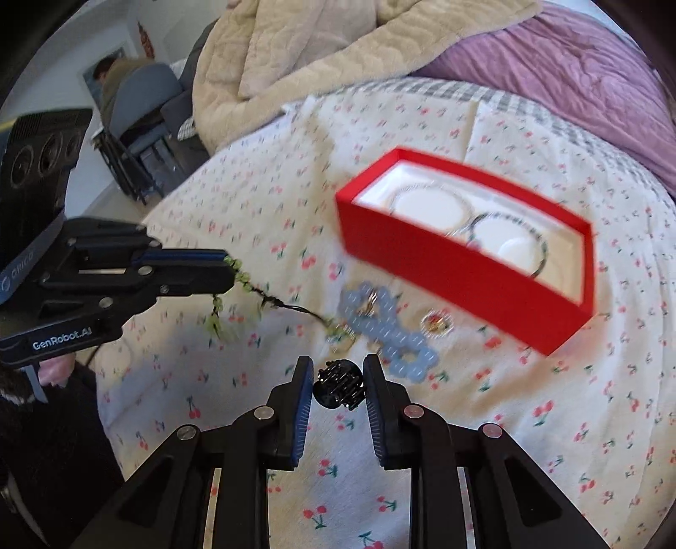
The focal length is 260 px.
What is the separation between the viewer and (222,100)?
1.849 feet

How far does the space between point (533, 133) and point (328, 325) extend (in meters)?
0.359

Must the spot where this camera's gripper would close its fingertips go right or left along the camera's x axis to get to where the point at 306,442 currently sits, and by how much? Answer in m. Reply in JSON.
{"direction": "left", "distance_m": 0.021}

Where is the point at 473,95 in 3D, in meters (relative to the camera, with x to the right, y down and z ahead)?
(0.221, -0.332, 0.288)

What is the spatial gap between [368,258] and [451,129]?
247 mm

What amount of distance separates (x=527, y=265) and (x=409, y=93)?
35.0cm

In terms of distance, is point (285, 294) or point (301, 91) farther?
point (301, 91)

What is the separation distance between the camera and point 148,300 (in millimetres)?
97

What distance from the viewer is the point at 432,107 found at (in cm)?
28.6

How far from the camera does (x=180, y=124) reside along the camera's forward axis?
2.855 ft

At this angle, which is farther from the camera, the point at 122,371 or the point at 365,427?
the point at 122,371

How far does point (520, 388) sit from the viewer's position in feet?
0.411

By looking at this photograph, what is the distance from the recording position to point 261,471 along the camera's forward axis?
58 millimetres

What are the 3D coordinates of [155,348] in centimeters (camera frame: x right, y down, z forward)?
(-17.0, 4.7, 19.5)

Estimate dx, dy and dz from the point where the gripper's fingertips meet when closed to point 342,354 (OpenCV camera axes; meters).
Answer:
(0.001, 0.001, 0.038)

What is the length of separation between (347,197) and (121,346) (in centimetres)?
27.4

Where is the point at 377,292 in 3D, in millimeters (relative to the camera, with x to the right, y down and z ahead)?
(28, -3, 186)

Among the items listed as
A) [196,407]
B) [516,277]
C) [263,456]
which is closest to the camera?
[263,456]

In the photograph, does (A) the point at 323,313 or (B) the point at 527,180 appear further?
(B) the point at 527,180

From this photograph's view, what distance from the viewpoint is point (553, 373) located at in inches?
4.81

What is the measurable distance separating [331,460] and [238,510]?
0.338 feet

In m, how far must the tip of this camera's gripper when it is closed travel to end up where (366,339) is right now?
0.045

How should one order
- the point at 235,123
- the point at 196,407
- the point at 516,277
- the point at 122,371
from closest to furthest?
the point at 516,277 → the point at 196,407 → the point at 122,371 → the point at 235,123

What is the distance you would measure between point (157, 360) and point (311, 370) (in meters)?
0.170

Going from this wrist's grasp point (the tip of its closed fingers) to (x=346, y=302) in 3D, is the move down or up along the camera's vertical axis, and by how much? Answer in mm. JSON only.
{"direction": "up", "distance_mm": 33}

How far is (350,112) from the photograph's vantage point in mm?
350

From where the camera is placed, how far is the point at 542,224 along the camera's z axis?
0.146 metres
